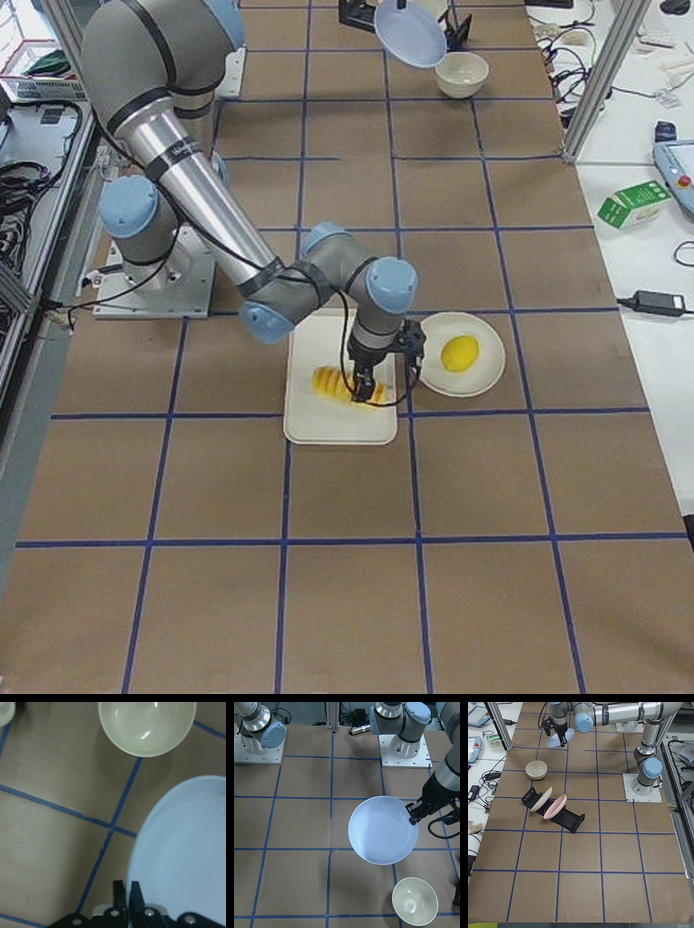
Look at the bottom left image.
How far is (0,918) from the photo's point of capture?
430mm

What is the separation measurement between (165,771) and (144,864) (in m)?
0.27

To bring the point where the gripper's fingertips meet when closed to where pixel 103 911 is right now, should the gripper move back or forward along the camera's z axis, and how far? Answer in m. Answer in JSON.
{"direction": "back", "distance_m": 0.043}

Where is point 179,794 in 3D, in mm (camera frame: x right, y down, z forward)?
(64, -20, 213)

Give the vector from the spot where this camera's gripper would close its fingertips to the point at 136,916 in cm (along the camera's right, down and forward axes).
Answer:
(0.3, -0.6, -4.8)

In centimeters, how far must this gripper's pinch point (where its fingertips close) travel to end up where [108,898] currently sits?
31.7

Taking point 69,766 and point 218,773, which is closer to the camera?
point 69,766

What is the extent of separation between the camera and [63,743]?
0.39 metres

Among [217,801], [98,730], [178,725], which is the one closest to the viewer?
[217,801]

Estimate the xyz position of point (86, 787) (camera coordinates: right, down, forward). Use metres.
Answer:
(-0.049, -0.052, 0.408)

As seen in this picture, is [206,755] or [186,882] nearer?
[186,882]

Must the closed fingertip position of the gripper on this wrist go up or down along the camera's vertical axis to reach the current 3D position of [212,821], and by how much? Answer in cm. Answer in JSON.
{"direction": "up", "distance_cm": 5.1}

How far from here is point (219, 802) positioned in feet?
0.75

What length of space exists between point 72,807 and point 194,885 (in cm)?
26.4

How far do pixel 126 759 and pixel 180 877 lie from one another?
0.26m

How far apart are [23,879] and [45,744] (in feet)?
0.85

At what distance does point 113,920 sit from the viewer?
0.351 feet

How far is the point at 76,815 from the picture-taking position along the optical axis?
1.363 feet

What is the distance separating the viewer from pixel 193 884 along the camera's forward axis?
0.22m

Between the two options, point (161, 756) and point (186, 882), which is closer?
point (186, 882)

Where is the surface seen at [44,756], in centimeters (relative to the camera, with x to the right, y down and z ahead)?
(-12.3, -10.5, 38.9)

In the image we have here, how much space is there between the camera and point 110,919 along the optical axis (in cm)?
10.7

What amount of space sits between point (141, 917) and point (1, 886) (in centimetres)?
39.7

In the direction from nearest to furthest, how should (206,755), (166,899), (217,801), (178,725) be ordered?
1. (166,899)
2. (217,801)
3. (178,725)
4. (206,755)

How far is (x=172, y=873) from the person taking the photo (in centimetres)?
21.1

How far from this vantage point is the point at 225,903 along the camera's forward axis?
0.23m

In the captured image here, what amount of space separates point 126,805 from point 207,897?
0.779ft
